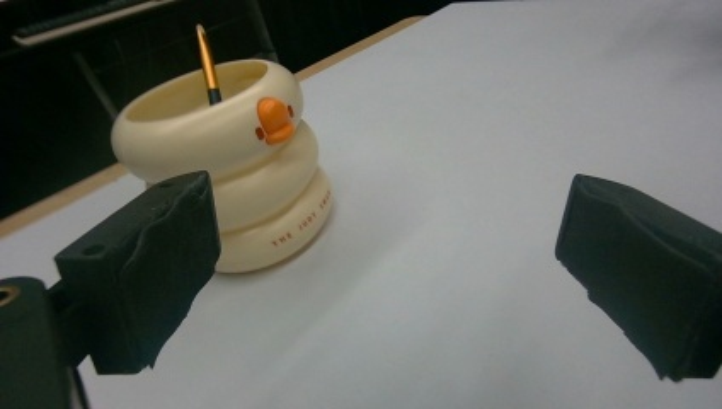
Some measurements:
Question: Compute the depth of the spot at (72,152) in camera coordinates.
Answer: Around 138.2 cm

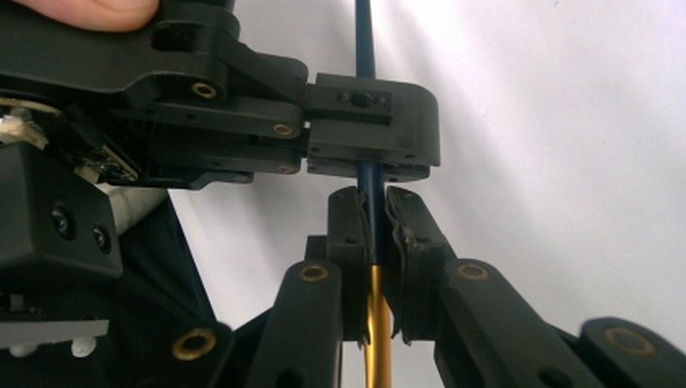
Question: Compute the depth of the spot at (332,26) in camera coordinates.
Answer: Around 17.3 cm

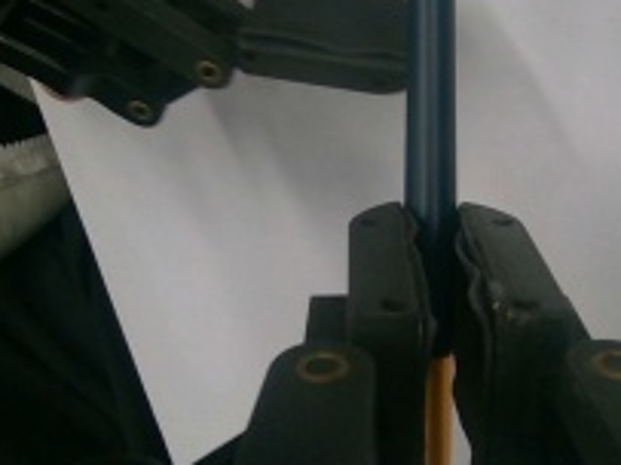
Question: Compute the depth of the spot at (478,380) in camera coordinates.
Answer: Around 8.3 cm

